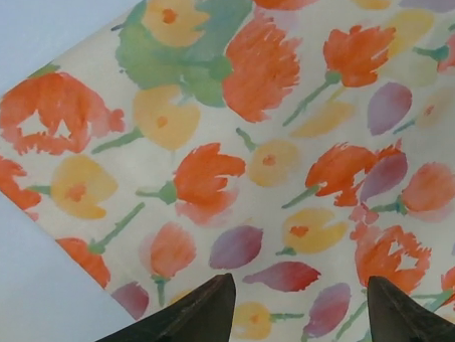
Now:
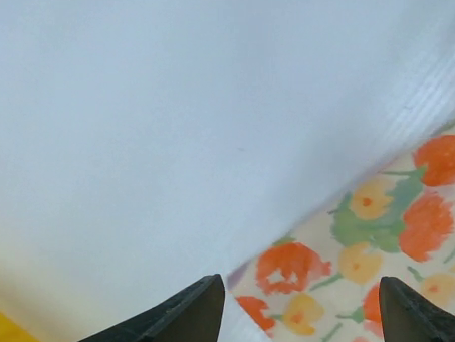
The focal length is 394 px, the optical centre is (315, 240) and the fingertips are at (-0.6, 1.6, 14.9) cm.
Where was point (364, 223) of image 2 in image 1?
[168, 53]
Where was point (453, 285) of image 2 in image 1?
[294, 155]
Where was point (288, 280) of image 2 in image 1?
[55, 133]
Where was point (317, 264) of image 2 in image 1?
[101, 111]
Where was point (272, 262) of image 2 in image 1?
[24, 101]
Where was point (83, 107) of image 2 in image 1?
out of view
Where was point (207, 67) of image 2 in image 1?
out of view
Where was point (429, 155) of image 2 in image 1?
out of view
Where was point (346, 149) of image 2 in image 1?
out of view
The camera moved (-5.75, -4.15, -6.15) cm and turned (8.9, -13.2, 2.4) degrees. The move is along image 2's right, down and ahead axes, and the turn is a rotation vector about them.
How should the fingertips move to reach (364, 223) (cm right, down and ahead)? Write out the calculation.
Match in image 1: (168, 53)
Lens distortion: small
With the camera's turn undone = (168, 53) rotated by (-8.9, 13.2, -2.4) degrees = (265, 135)
Shift in x = 265 − 364 = -99 px
Pixels from centre = 265 − 315 = -50 px
Depth = (focal length × move right − pixels from centre × move ahead) ÷ shift = (394 × (-5.75) − (-50) × (-6.15)) ÷ (-99) = (-2265.5 − 307.5) ÷ (-99) = -2573 ÷ (-99) = 26.0 cm
Right of the camera = (x − centre x) × depth ÷ focal length = (364 − 315) × 26.0 ÷ 394 = 3.2 cm
Down from the camera = (y − centre y) × depth ÷ focal length = (223 − 240) × 26.0 ÷ 394 = -1.1 cm
Offset = (right, down, depth) − fingertips = (3.2, -1.1, 26.0) − (-0.6, 1.6, 14.9) = (3.8, -2.7, 11.1) cm
Between the fingers? no
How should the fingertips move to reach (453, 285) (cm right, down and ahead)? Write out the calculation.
Match in image 1: (294, 155)
Lens distortion: small
With the camera's turn undone = (294, 155) rotated by (-8.9, 13.2, -2.4) degrees = (383, 216)
Shift in x = 383 − 453 = -70 px
Pixels from centre = 383 − 315 = 68 px
Depth = (focal length × move right − pixels from centre × move ahead) ÷ shift = (394 × (-5.75) − 68 × (-6.15)) ÷ (-70) = (-2265.5 − (-418.2)) ÷ (-70) = -1847.3 ÷ (-70) = 26.4 cm
Right of the camera = (x − centre x) × depth ÷ focal length = (453 − 315) × 26.4 ÷ 394 = 9.2 cm
Down from the camera = (y − centre y) × depth ÷ focal length = (285 − 240) × 26.4 ÷ 394 = 3.0 cm
Offset = (right, down, depth) − fingertips = (9.2, 3.0, 26.4) − (-0.6, 1.6, 14.9) = (9.8, 1.4, 11.5) cm
Between the fingers? no
